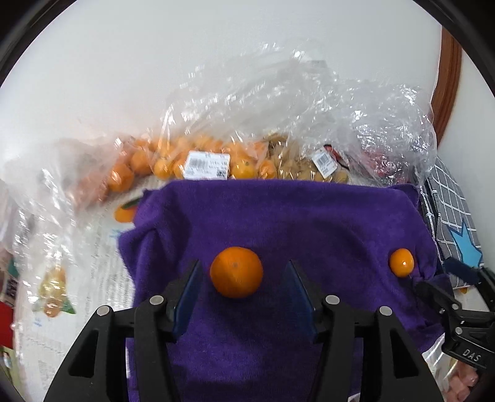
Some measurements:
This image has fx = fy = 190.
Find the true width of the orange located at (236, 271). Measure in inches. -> About 1.6 inches.
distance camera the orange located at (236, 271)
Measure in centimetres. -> Somewhere near 13.6 centimetres.
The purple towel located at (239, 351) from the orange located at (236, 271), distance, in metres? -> About 0.066 metres.
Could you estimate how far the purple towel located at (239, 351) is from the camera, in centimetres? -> The depth is 12.0 centimetres.
